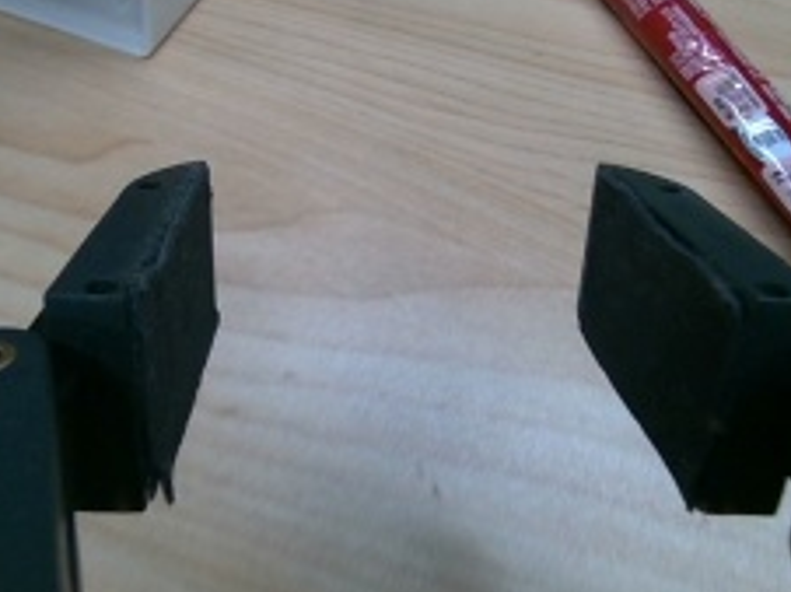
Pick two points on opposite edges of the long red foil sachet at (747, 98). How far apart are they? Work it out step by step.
Real span ~ 1.8 cm
Edge pixels: (716, 128), (767, 81)
Span in pixels = sqrt((767 - 716)**2 + (128 - 81)**2) = 69 px
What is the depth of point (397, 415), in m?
0.15
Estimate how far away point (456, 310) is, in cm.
16.4
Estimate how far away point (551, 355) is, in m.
0.16
